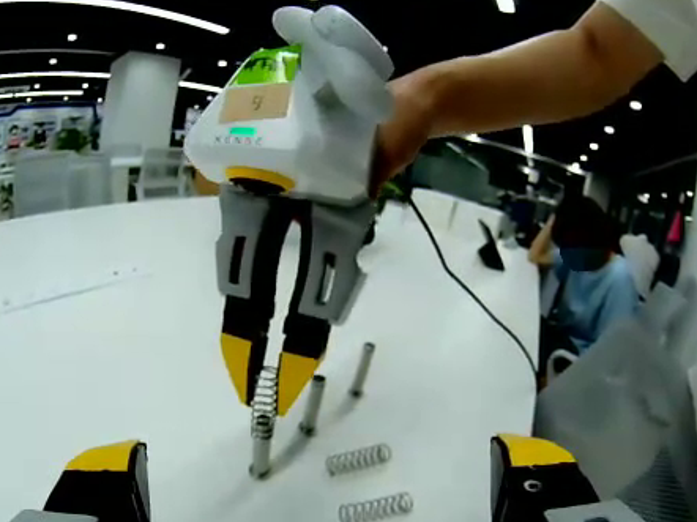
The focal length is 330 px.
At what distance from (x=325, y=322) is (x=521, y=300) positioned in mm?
736

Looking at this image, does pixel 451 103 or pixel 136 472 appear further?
pixel 451 103

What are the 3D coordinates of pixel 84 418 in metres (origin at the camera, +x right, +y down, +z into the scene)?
(-0.217, 0.128, 0.190)

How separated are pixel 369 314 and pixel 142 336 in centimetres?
32.5

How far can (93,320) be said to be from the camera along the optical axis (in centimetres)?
31.9

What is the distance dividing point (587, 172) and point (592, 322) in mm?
5589

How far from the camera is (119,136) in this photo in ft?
13.295

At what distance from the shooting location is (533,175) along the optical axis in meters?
5.289

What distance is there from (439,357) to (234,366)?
318 mm

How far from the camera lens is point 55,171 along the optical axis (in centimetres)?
91.3

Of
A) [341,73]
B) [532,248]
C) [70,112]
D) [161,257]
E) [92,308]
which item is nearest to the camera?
[341,73]

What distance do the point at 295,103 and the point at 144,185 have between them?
305.4 centimetres

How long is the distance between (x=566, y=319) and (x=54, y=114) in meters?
6.755

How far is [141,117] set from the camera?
4.259 metres

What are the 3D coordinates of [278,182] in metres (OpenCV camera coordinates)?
(-0.025, -0.029, 0.117)

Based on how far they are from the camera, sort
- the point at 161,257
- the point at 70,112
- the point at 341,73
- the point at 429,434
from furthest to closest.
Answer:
1. the point at 70,112
2. the point at 161,257
3. the point at 429,434
4. the point at 341,73

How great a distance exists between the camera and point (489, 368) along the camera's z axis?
421 millimetres

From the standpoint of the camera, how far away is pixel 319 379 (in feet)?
0.803

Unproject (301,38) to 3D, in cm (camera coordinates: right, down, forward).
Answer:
(-1.4, -8.0, 10.0)

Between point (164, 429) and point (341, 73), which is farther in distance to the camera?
point (164, 429)

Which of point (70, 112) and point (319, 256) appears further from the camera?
point (70, 112)

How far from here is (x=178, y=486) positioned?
0.561 feet

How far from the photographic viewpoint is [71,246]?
1.658ft
